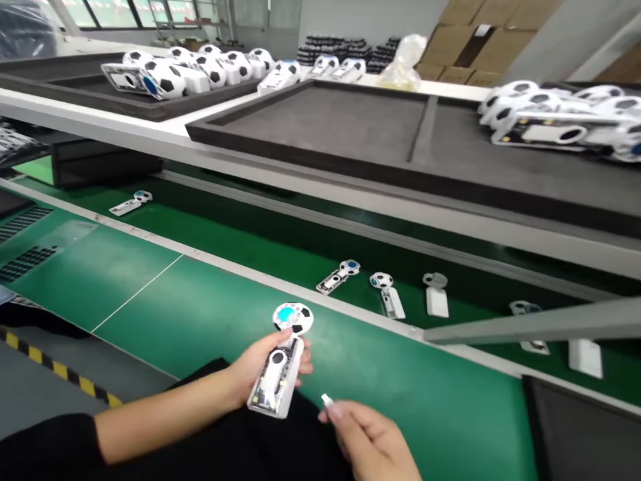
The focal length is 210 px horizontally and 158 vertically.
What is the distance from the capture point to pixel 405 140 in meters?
0.31

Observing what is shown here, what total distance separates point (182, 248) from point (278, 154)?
0.64 m

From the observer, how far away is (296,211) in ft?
2.90

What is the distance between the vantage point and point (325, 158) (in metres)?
0.23

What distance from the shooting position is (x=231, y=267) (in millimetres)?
648

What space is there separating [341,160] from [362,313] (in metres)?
0.57

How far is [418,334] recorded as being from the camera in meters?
0.63

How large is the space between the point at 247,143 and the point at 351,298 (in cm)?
63.2

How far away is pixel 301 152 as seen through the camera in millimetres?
229

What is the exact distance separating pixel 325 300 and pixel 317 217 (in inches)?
17.35

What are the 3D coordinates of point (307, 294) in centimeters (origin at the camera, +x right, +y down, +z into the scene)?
(-4.3, 21.6, 63.4)

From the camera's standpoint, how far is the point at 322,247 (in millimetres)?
1243

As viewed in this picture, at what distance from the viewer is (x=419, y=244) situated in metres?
0.81

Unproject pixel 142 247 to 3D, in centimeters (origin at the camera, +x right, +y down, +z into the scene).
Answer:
(-62.2, 3.0, 64.5)

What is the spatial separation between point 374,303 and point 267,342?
491mm

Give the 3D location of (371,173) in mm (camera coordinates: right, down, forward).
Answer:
(52, -94, 235)

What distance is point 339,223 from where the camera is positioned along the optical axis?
33.76 inches
